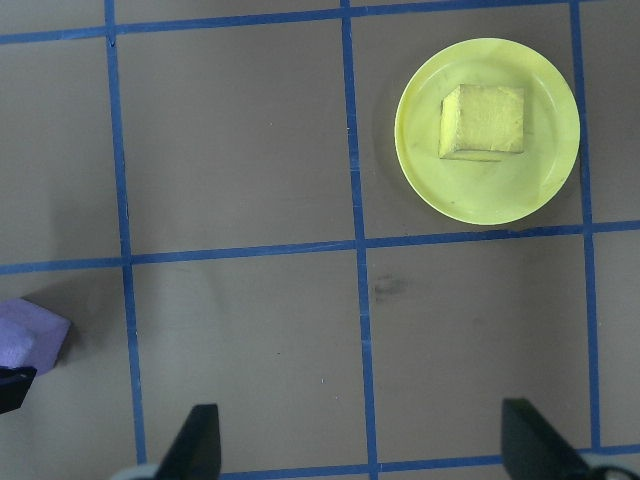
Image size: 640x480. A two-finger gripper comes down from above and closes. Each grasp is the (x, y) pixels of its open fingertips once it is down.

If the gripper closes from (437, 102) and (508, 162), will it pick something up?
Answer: Yes

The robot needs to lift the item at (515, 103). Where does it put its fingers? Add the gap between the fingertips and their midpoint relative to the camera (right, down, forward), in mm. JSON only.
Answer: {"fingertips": [[469, 168], [477, 82]], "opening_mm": 82, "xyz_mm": [144, -110, 444]}

